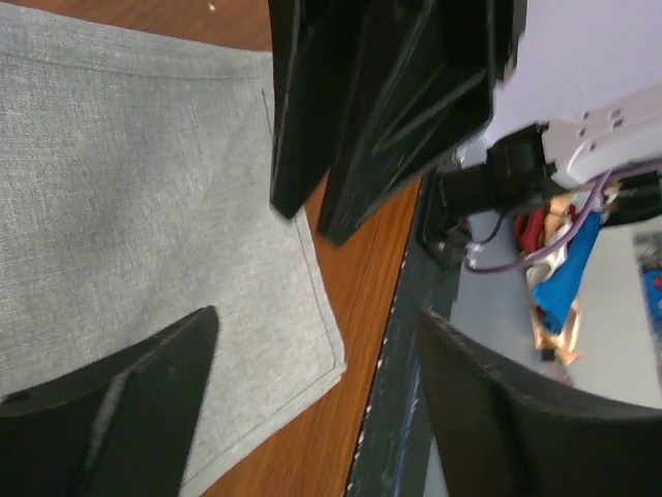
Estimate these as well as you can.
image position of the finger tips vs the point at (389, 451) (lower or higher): Higher.
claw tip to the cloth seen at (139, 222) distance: 12.3 centimetres.
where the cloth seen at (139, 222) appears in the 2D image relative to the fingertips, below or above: Above.
